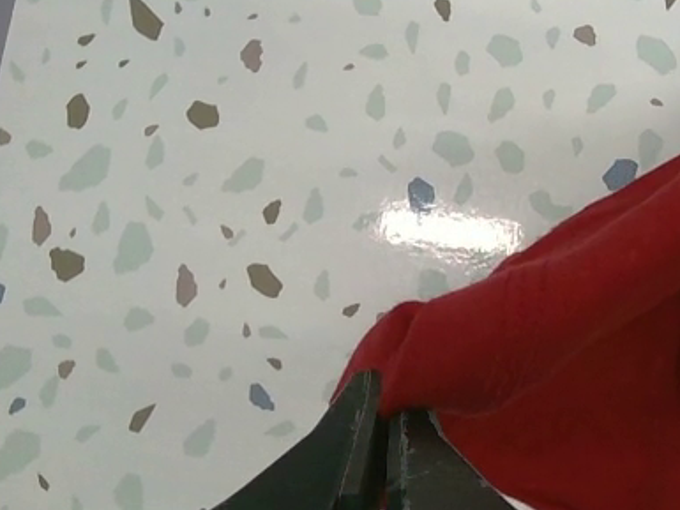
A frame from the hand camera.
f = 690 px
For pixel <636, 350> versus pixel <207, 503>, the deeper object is pixel <207, 503>.
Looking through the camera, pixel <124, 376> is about 35.8 centimeters away.
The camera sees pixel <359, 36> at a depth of 33.6 centimeters.
